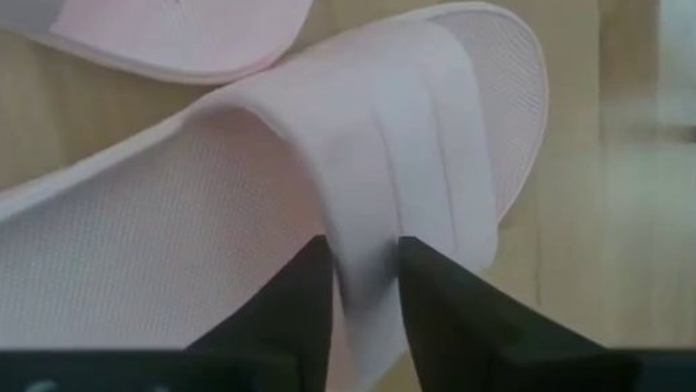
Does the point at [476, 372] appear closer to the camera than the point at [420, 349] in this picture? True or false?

true

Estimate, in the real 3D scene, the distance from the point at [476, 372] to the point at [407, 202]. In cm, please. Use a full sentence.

distance from the point at [476, 372] to the point at [407, 202] is roughly 5.6 cm

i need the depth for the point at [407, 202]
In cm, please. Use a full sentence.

From the lens, the point at [407, 202] is about 11.7 cm away.

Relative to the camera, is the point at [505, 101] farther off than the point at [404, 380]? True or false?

false

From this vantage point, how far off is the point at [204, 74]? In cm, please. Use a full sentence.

The camera depth at the point at [204, 74] is 13.0 cm.

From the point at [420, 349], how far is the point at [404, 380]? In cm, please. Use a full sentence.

The actual distance between the point at [420, 349] and the point at [404, 380] is close to 13.2 cm.

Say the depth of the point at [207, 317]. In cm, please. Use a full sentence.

The camera's distance to the point at [207, 317] comes out to 14.6 cm.

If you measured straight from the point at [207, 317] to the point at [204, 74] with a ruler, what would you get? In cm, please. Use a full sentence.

As the crow flies, the point at [207, 317] to the point at [204, 74] is 7.8 cm.

